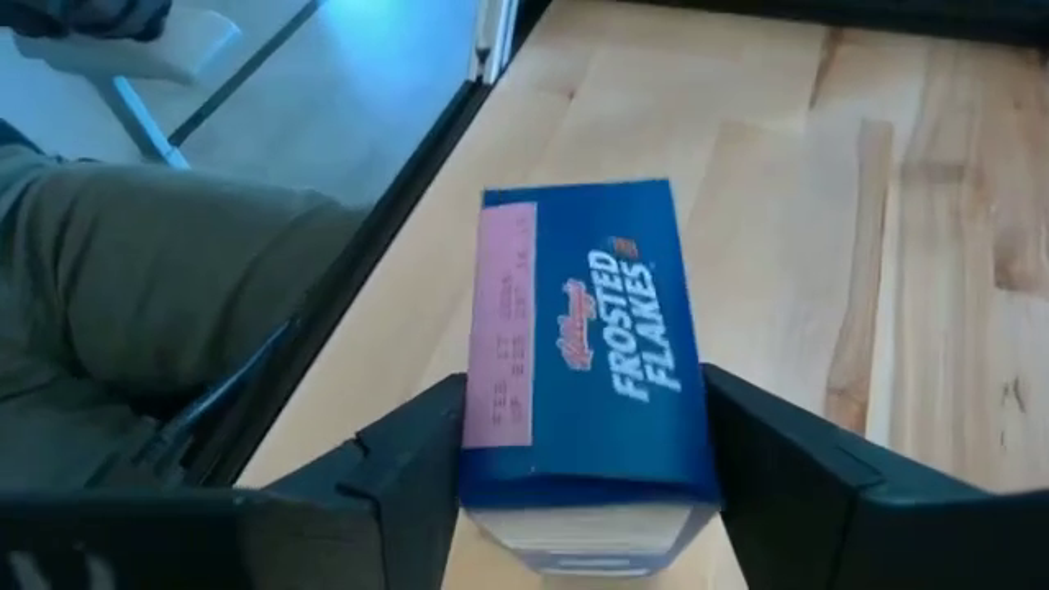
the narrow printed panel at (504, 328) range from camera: 3.9 in
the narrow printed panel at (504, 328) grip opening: 0.4 in
